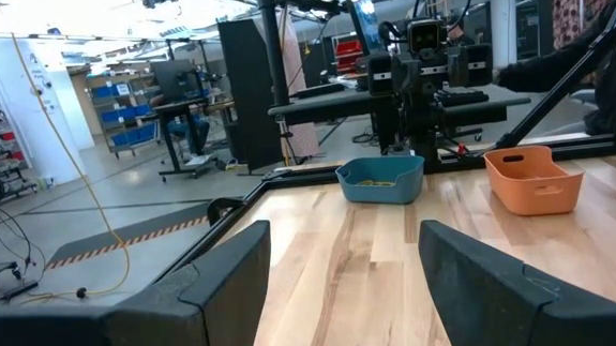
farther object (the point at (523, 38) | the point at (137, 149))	the point at (137, 149)
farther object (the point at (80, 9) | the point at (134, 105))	the point at (134, 105)
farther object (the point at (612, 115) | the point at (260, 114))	the point at (260, 114)
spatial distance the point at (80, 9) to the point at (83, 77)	109 cm
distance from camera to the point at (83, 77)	566 cm
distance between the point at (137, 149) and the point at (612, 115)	697 cm
